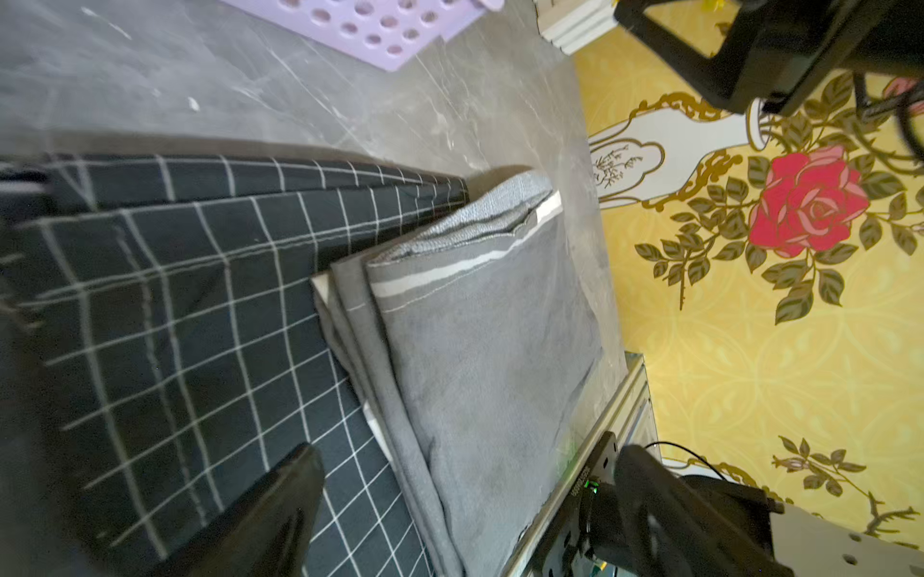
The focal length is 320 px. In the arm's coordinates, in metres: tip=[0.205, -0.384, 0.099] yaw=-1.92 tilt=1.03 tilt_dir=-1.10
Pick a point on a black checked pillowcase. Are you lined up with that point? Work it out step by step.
Black checked pillowcase: at (174, 299)
Going straight down, the gripper lands at: (331, 424)
Offset right in the image ≈ -0.063 m
Offset up in the image ≈ 0.045 m
Image right, in the arm's axes = (cos(yaw), sin(yaw)) = (cos(-1.92), sin(-1.92)) = (-0.342, -0.940)
Image up, in the arm's axes = (-sin(yaw), cos(yaw)) = (0.940, -0.342)
Move = offset right × image right + offset up × image up = -0.063 × (-0.342, -0.940) + 0.045 × (0.940, -0.342) = (0.064, 0.044) m
New position = tip + move = (0.205, -0.384) + (0.064, 0.044) = (0.269, -0.340) m
Length of the move = √(0.064² + 0.044²) = 0.078 m
Lined up (within 0.02 m)? 0.078 ≥ 0.02, so no
